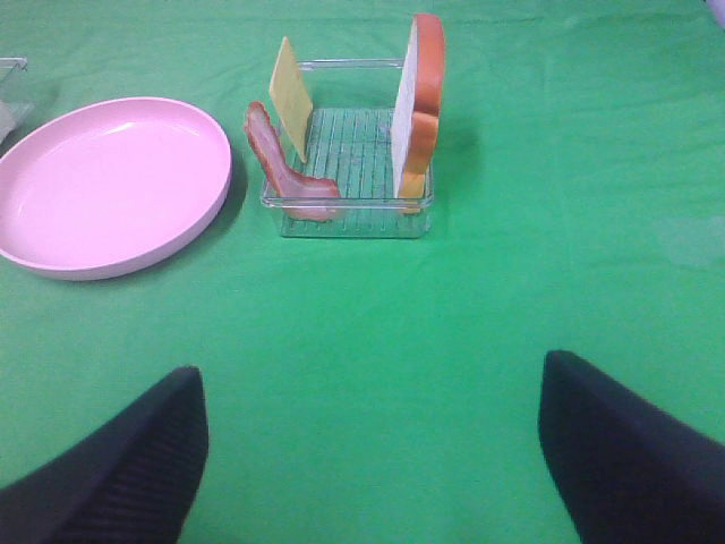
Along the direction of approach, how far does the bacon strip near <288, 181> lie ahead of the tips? 35.9 cm
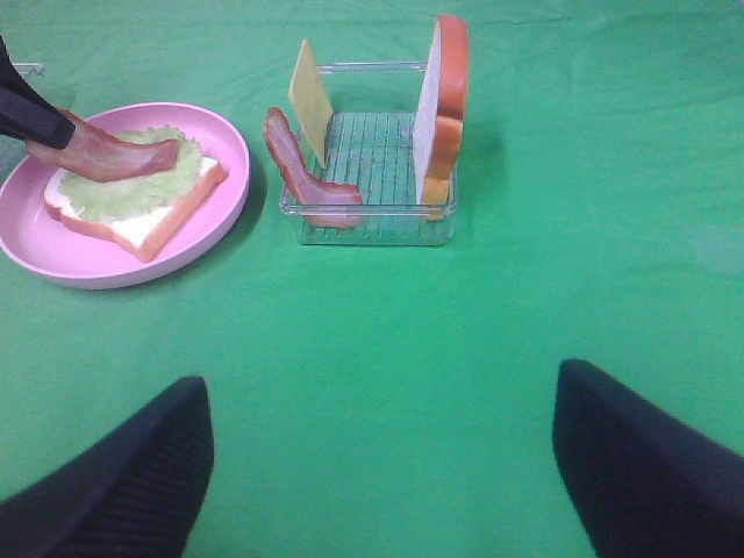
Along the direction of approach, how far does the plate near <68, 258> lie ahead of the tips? 34.4 cm
